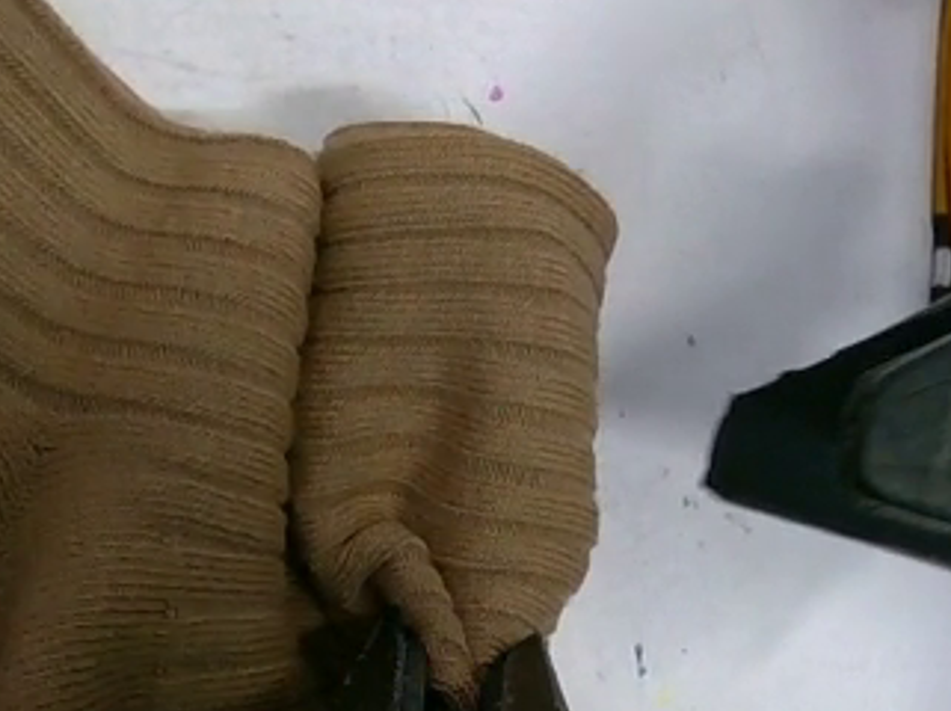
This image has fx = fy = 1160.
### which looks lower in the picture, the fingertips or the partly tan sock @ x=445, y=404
The fingertips are lower in the picture.

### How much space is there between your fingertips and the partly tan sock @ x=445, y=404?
The separation between the fingertips and the partly tan sock @ x=445, y=404 measures 3.2 cm.

